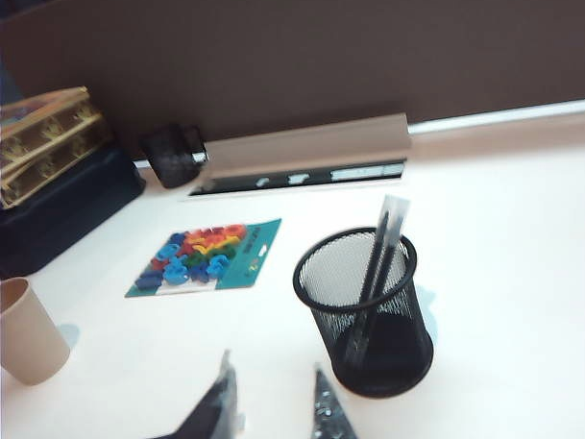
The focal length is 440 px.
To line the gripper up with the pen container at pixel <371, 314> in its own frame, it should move 1.7 inches to the right and 5.0 inches down.
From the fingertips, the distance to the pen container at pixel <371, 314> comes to 7.7 inches.
